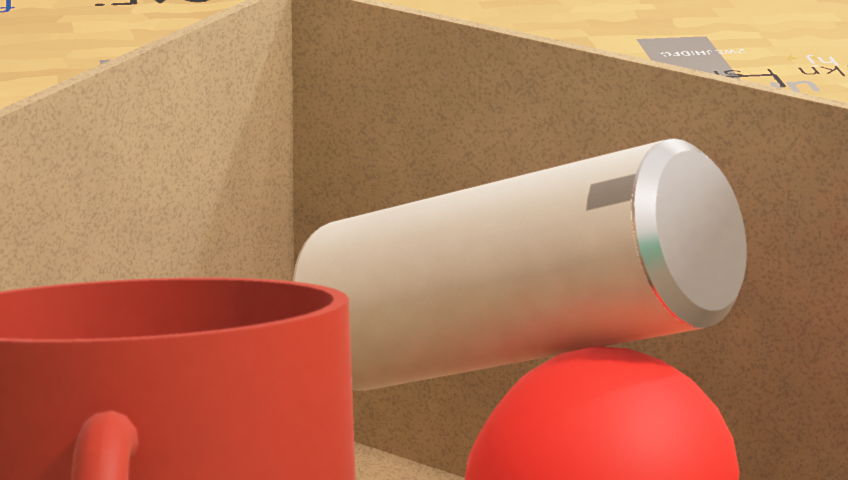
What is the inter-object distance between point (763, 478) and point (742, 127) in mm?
119

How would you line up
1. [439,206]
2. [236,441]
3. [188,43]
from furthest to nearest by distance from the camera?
[188,43] → [439,206] → [236,441]

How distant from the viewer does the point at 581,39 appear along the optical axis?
125.4 centimetres

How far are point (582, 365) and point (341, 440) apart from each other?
7.22 inches

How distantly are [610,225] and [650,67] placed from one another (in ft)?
0.346

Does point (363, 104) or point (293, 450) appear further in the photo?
point (363, 104)

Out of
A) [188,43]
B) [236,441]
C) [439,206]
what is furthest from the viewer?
[188,43]

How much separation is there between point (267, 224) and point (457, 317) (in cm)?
15.7

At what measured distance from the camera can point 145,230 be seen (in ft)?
2.459

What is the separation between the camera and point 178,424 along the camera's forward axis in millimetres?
441

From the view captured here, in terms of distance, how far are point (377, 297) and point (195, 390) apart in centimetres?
24.5

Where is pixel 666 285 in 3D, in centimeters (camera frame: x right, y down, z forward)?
(6.5, 1.2, 62.9)

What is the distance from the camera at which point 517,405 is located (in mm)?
642

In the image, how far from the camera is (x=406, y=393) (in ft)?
2.701

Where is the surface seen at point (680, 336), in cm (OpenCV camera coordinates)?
(8.2, 3.1, 75.2)

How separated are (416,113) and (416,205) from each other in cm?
9.0

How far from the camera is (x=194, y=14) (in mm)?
1282

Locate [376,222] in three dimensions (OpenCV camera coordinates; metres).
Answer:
(-0.014, -0.005, 0.698)

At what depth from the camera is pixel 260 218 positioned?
80.5 centimetres

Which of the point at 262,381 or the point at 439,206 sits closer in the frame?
the point at 262,381

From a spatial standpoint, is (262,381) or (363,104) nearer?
(262,381)

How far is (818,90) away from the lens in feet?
3.898

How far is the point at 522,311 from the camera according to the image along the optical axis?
65.6 cm
